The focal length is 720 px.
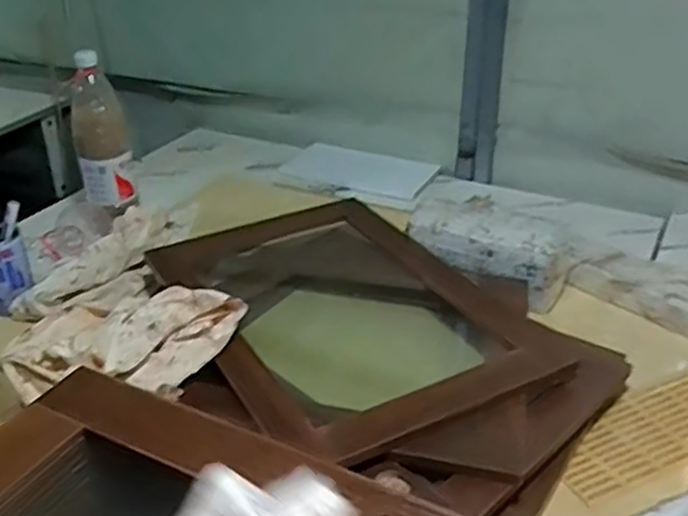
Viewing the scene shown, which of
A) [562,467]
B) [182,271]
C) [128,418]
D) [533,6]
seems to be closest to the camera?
[128,418]

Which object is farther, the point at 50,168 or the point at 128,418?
the point at 50,168

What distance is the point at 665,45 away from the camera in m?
1.208

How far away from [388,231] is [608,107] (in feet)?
1.655

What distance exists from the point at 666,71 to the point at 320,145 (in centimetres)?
65.8

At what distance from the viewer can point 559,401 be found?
78.7 centimetres

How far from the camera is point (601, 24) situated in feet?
4.014

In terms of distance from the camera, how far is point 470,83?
1.313 meters

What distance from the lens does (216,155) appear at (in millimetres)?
1504

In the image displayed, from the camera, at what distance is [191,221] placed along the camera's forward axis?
3.980ft

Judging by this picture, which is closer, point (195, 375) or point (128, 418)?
point (128, 418)

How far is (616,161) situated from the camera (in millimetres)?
1319

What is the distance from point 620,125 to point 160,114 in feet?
3.167

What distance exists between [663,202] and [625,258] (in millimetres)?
333

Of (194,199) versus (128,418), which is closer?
(128,418)

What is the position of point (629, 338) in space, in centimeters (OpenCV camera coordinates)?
(36.9, 10.4, 95.6)

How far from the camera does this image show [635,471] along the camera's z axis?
0.771m

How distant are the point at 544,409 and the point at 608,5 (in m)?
0.747

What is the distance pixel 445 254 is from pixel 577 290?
191 mm

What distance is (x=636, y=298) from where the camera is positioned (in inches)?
39.38

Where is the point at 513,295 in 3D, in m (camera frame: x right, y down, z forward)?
(0.225, 0.050, 0.971)

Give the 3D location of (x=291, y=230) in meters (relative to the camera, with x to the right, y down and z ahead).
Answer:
(-0.078, -0.042, 1.068)

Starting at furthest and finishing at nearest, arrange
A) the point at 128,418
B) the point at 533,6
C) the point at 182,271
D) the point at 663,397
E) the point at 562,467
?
the point at 533,6, the point at 182,271, the point at 663,397, the point at 562,467, the point at 128,418
